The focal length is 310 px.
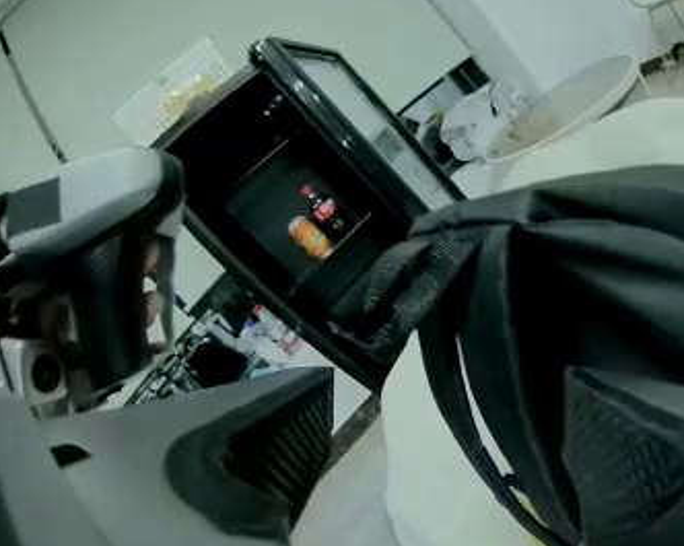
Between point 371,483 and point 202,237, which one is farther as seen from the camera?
point 371,483

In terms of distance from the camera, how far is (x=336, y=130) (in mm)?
621

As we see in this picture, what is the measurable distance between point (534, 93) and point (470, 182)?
56.5cm

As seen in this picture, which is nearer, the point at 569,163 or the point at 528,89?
the point at 569,163

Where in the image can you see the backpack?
(660, 270)

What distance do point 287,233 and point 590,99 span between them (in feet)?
3.821

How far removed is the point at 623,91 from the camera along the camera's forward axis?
464 mm

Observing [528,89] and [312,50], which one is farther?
[528,89]

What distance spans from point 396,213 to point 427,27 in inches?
45.89

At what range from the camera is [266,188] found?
0.798m

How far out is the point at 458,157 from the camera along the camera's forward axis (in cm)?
129.2

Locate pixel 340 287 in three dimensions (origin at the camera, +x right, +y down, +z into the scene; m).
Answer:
(-0.003, 0.035, 0.777)

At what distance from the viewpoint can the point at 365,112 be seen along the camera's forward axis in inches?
32.46

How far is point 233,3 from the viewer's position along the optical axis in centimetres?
108.1

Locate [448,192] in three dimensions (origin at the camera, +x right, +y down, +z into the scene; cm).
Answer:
(33.0, -25.5, 92.8)

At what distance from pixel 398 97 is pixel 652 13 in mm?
1614

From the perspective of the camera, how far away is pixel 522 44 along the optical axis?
1.019m

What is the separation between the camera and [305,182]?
2.665 feet
